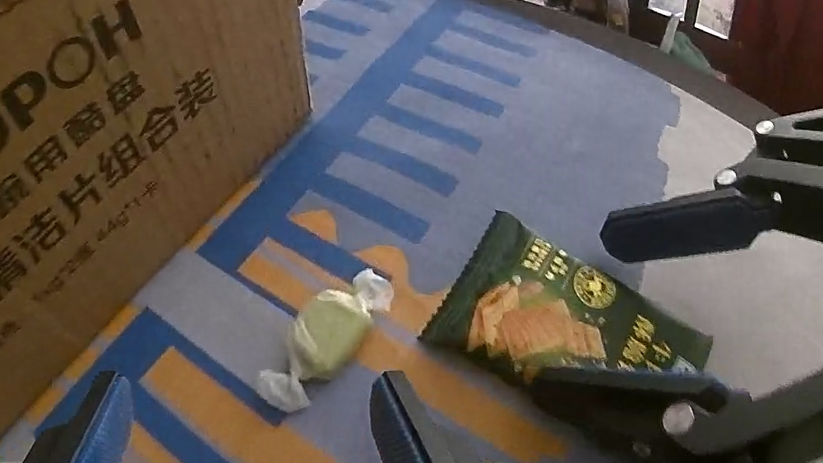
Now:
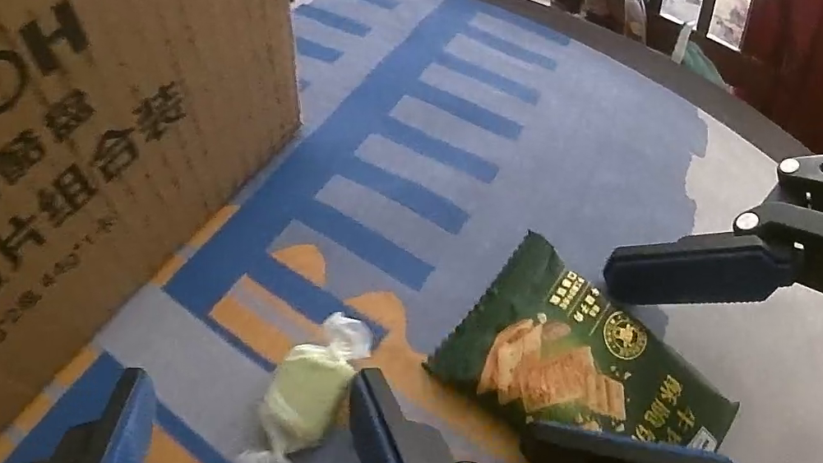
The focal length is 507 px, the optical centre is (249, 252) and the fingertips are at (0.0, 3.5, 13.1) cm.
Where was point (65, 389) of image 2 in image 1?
[108, 343]
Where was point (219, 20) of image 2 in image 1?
[241, 19]
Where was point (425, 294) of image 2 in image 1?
[423, 245]
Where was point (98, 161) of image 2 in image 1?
[146, 133]
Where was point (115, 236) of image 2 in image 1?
[158, 200]
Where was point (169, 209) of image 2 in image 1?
[203, 178]
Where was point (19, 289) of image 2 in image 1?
[77, 241]
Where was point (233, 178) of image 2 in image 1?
[255, 154]
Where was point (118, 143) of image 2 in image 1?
[163, 118]
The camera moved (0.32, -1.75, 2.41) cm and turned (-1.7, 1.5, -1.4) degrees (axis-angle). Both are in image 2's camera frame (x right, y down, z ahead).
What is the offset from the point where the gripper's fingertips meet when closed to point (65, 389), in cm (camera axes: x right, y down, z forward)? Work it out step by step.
Match in image 1: (108, 343)
Lens distortion: too large to triangulate
Estimated depth: about 14.4 cm
Right of the camera: about -5.7 cm
Down from the camera: about 4.2 cm
From the fingertips = (right, down, depth) - fingertips = (-5.7, 4.2, 14.4) - (0.0, 3.5, 13.1) = (-5.7, 0.7, 1.3) cm
Between the fingers? no
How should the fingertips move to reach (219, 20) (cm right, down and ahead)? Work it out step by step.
Match in image 1: (241, 19)
Lens distortion: too large to triangulate
Estimated depth: about 11.4 cm
Right of the camera: about -0.7 cm
Down from the camera: about -5.6 cm
From the fingertips = (right, down, depth) - fingertips = (-0.7, -5.6, 11.4) - (0.0, 3.5, 13.1) = (-0.7, -9.1, -1.7) cm
Between the fingers? no
